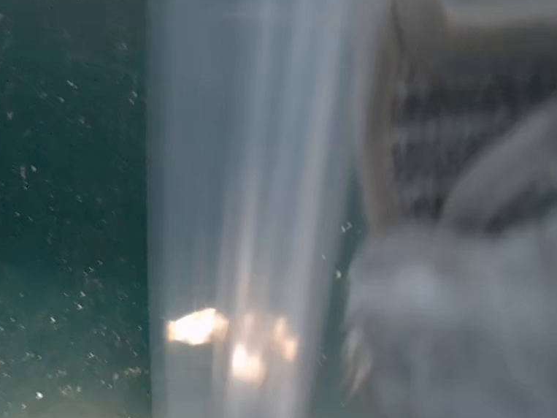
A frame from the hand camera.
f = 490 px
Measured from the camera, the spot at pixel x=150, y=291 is 20.0 cm away.
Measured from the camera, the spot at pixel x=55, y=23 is 19.4 cm away.
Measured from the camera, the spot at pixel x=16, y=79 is 18.5 cm away.
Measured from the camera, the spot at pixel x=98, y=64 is 19.9 cm away.
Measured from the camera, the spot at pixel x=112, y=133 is 19.9 cm away.
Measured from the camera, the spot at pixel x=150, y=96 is 20.7 cm away.
